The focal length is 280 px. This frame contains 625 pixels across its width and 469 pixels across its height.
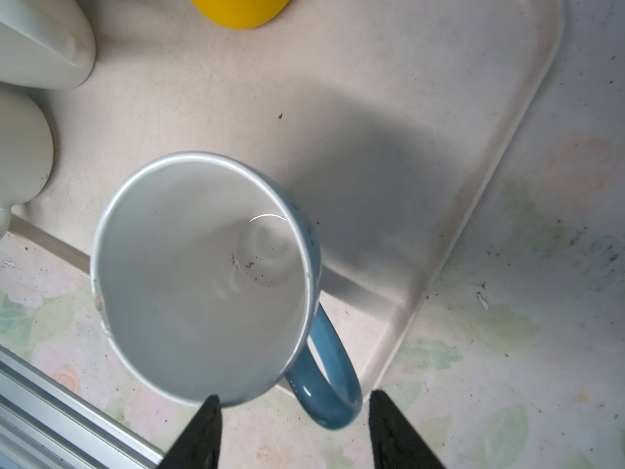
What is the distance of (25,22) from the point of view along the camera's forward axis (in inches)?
4.68

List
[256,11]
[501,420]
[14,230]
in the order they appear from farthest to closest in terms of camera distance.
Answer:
[14,230] > [501,420] > [256,11]

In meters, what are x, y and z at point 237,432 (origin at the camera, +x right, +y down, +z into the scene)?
(-0.059, 0.144, 0.205)

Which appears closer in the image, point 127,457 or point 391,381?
point 391,381

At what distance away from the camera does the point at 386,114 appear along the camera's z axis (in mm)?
182

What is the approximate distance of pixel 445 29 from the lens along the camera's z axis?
0.579 feet

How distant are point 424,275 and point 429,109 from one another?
97 millimetres

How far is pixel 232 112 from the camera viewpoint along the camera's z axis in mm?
190

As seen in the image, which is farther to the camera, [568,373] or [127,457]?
[127,457]

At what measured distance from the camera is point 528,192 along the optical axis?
17.9 cm

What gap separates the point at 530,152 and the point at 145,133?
0.254 m

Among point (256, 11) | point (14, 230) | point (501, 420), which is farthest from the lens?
point (14, 230)

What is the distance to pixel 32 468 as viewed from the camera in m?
0.226

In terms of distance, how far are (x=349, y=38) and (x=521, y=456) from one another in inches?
10.88

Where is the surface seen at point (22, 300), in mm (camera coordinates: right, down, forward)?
(-254, 53, 218)

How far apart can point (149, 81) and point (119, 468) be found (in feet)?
0.969

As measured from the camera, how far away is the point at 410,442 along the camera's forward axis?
6.7 centimetres

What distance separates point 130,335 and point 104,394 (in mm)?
188

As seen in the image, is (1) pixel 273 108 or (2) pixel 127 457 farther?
(2) pixel 127 457

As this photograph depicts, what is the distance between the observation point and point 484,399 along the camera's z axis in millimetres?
188

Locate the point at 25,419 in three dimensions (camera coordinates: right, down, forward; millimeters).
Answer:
(-263, 158, 225)

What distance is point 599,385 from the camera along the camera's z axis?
0.182 m

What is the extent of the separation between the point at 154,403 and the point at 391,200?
9.26 inches
